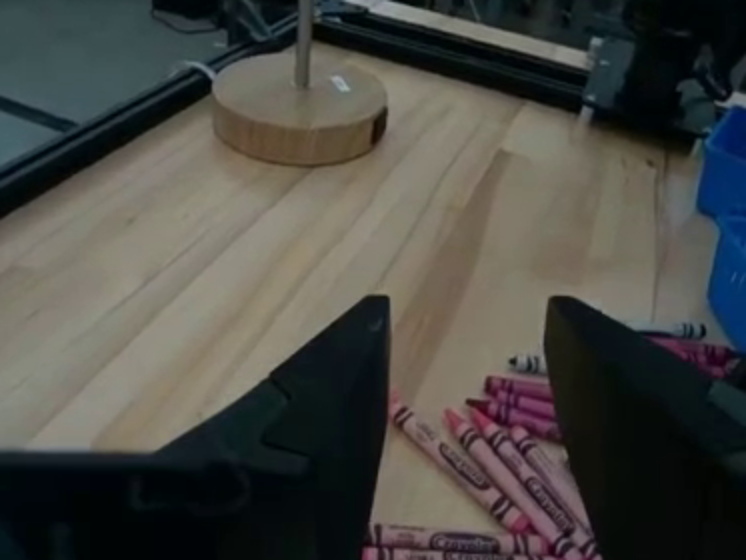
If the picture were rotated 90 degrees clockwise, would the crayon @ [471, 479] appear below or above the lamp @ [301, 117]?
below
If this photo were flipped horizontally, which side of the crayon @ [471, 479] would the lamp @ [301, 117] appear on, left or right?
right
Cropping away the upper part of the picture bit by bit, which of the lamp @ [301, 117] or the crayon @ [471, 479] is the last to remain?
the crayon
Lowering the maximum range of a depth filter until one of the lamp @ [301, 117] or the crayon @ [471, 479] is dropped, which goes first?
the lamp
